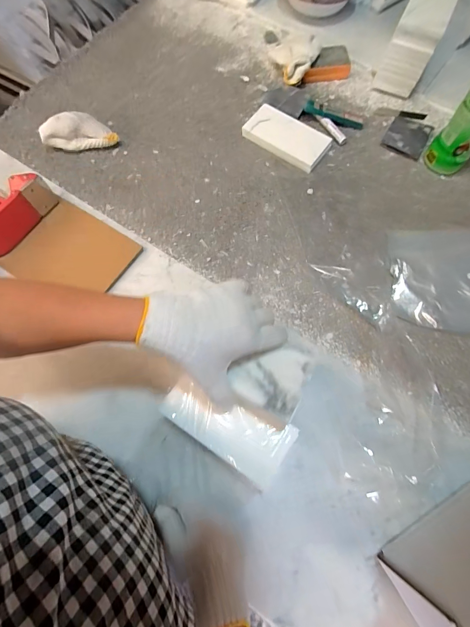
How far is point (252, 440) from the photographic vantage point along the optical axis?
1.245 ft

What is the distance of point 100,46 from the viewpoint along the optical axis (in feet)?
2.278

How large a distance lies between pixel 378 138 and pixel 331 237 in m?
0.243

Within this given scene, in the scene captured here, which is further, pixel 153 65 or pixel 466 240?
pixel 153 65

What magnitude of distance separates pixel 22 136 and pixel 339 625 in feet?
2.977

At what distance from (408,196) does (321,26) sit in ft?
1.507

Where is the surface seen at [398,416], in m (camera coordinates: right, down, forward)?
(0.222, 0.139, 0.449)

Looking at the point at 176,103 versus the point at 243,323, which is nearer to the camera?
the point at 243,323

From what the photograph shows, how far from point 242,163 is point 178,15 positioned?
45.1 centimetres

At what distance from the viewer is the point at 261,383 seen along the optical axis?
0.349 metres

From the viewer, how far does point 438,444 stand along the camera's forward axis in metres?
0.436

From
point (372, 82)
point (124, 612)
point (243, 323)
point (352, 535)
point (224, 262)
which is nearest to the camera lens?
point (124, 612)

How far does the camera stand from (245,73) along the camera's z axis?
0.686m

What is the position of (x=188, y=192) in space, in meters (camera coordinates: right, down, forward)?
(-0.080, -0.209, 0.572)

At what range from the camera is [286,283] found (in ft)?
1.716

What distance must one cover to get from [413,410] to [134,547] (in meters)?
0.395

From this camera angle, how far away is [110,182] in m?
0.586

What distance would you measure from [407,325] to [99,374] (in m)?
0.456

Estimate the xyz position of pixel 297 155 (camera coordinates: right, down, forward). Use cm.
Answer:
(11.2, -28.2, 59.2)

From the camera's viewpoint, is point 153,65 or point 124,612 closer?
point 124,612

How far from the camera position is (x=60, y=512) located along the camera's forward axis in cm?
18.4

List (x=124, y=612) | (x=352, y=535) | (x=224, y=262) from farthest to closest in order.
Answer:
(x=224, y=262)
(x=352, y=535)
(x=124, y=612)

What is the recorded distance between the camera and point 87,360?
1.539 feet
